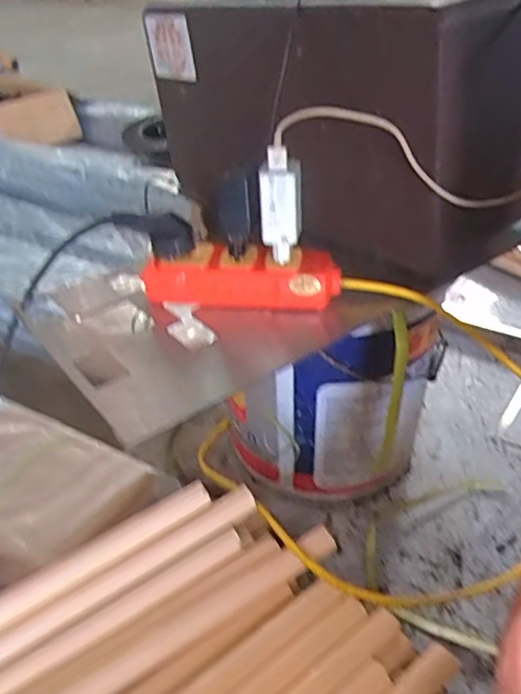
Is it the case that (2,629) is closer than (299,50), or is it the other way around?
(299,50)

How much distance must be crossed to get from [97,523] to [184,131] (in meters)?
0.427

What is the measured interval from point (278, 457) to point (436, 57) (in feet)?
1.595

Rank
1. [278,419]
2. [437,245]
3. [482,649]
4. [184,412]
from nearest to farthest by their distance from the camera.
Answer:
1. [184,412]
2. [437,245]
3. [482,649]
4. [278,419]

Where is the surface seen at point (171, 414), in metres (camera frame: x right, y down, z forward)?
(-0.057, 0.044, 0.409)

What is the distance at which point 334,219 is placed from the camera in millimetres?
554

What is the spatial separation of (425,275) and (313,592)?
0.312 m

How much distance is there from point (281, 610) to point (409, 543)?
211mm

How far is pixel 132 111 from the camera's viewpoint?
174.2 centimetres

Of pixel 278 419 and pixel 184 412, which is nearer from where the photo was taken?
pixel 184 412

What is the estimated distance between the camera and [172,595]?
0.601 m

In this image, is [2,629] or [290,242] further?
[2,629]

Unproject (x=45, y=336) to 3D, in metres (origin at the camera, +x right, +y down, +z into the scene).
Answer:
(-0.164, -0.008, 0.484)

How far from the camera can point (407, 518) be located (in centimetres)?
76.7

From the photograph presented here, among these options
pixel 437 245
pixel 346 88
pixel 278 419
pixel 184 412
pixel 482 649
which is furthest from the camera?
pixel 278 419

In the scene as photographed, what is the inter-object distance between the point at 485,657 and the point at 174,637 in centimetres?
31.0

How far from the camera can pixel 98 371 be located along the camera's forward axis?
0.450 m

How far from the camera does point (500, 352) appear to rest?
3.464 ft

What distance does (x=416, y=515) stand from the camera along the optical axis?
0.771 meters

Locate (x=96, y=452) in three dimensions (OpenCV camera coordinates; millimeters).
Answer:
(-198, 128, 768)

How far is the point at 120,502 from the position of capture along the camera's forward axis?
707mm

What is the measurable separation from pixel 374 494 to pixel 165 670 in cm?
34.8

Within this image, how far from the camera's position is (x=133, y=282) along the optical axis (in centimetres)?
110.0
